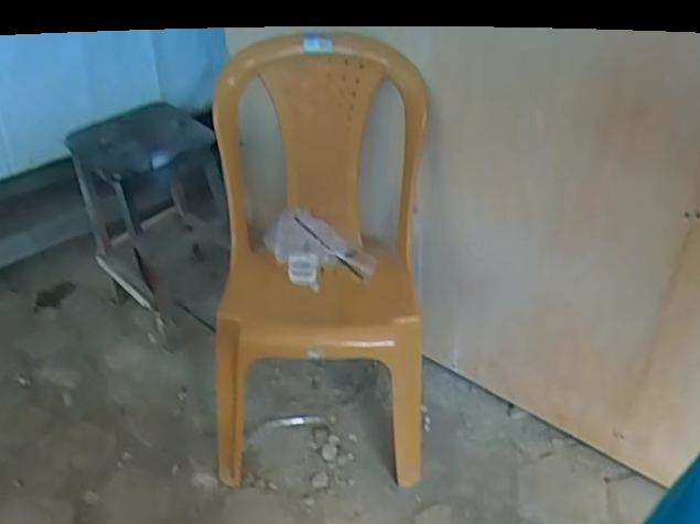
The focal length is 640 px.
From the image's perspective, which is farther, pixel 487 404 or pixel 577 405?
pixel 487 404

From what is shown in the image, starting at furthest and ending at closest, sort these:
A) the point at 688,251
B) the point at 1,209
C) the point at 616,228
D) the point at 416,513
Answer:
the point at 1,209
the point at 416,513
the point at 616,228
the point at 688,251

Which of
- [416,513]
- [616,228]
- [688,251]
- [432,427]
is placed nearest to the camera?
[688,251]

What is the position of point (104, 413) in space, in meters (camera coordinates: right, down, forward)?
(-0.590, 0.364, 1.541)

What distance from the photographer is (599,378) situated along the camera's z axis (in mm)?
1354

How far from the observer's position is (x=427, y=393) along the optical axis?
1638mm

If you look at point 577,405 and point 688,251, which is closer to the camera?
point 688,251

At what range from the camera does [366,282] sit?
1470 mm

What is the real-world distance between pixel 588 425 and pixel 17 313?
160.3 centimetres

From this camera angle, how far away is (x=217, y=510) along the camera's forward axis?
1359 millimetres

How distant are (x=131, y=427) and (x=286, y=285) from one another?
514mm

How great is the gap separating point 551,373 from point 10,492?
1225 mm

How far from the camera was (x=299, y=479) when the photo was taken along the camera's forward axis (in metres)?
1.443

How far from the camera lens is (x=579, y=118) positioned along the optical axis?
86.6cm

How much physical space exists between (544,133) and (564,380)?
2.455ft

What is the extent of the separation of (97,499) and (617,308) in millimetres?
1202

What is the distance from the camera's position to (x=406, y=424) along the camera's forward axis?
139.0cm

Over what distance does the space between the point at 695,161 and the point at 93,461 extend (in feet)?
4.585

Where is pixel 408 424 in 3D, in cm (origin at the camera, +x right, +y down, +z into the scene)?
(12.7, 35.5, 140.2)

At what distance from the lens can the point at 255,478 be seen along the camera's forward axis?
1.439 metres

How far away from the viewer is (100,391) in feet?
5.035

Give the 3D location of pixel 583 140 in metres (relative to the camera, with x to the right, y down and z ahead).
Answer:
(0.342, -0.178, 0.940)
